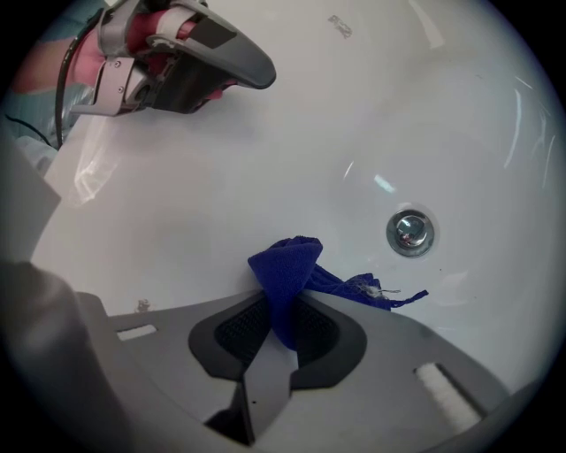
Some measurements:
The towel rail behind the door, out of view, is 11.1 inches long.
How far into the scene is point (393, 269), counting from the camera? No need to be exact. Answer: 15 centimetres
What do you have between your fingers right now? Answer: A blue piece of fabric
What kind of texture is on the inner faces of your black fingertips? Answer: Small ridges or grooves
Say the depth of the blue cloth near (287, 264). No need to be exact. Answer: 10 centimetres
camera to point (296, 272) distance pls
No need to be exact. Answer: 10 centimetres
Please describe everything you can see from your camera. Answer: I'm looking down into a smooth white basin with a round metal drain on the right. My gripper is at the bottom of the view, pinching a blue cloth with some frayed threads. At the upper left, a person's arm is holding another gray and black gripper device.
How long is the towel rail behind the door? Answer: 11.1 inches
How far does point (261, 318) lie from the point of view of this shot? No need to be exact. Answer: 8 centimetres
